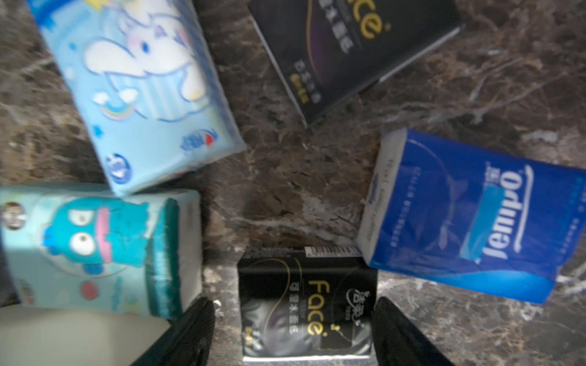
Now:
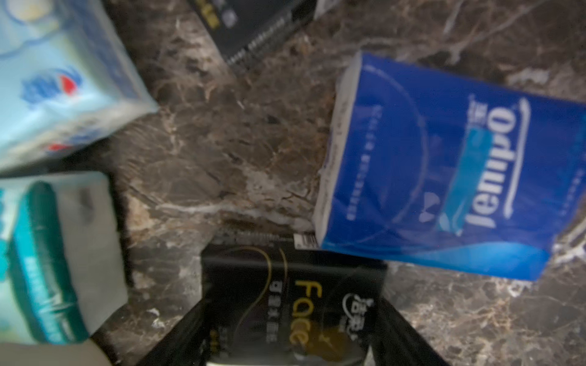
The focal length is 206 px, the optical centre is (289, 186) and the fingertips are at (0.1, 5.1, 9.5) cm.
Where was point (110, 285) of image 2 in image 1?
[193, 277]
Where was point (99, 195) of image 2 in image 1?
[195, 208]
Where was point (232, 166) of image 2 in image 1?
[293, 191]
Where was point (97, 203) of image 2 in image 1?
[194, 214]
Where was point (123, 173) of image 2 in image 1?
[209, 192]
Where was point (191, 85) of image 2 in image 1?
[269, 130]
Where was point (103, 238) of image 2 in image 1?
[194, 241]
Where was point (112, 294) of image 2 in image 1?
[194, 284]
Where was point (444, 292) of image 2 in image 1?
[462, 309]
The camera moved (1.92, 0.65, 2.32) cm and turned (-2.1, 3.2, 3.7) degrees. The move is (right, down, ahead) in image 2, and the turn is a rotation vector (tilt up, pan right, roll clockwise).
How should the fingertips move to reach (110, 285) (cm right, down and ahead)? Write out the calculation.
Match in image 1: (193, 277)
Lens distortion: small
Without the rotation = (193, 277) rotated by (2.1, -3.2, -3.7) degrees = (186, 277)
Shift in x = 186 - 110 = 76 px
Pixels from centre = 186 - 289 = -103 px
Depth = (focal length * move right - pixels from centre * move ahead) / shift = (206 * 1.92 - (-103) * 2.32) / 76 = (395.52 - (-238.96)) / 76 = 634.48 / 76 = 8.3 cm
Right of the camera ~ -7.2 cm
Down from the camera ~ 3.7 cm
From the fingertips = (right, down, depth) - fingertips = (-7.2, 3.7, 8.3) - (0.1, 5.1, 9.5) = (-7.3, -1.4, -1.2) cm
Between the fingers? no
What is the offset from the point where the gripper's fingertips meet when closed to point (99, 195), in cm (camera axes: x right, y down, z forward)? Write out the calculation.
Match in image 1: (195, 208)
Lens distortion: small
Without the rotation = (195, 208) rotated by (2.1, -3.2, -3.7) degrees = (183, 207)
Shift in x = 183 - 99 = 84 px
Pixels from centre = 183 - 289 = -106 px
Depth = (focal length * move right - pixels from centre * move ahead) / shift = (206 * 1.92 - (-106) * 2.32) / 84 = (395.52 - (-245.92)) / 84 = 641.44 / 84 = 7.6 cm
Right of the camera = (x - centre x) * depth / focal length = (99 - 289) * 7.6 / 206 = -7.0 cm
Down from the camera = (y - centre y) * depth / focal length = (195 - 186) * 7.6 / 206 = 0.3 cm
From the fingertips = (right, down, depth) - fingertips = (-7.0, 0.3, 7.6) - (0.1, 5.1, 9.5) = (-7.1, -4.8, -1.9) cm
Between the fingers? no
